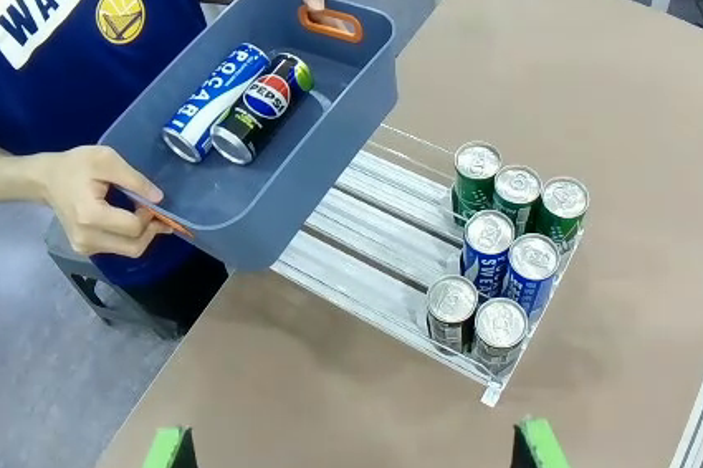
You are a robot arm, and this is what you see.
1. To crop away whatever lies beyond the blue-and-white can @ (531,253), on the side opposite the black can @ (282,86), which edge of the image would you trim, left or right?
1: left
2: right
2: right
2. Of two statements, 'the blue can @ (186,133) is left of the centre' and 'the blue can @ (186,133) is right of the centre', which is false, the second or the first?
1: the second
2: the first
1: the second
3. Printed on a clear overhead transparency and flipped over, which side of the blue-and-white can @ (531,253) would the black can @ (282,86) show up on, left or right?
1: left
2: right
2: right
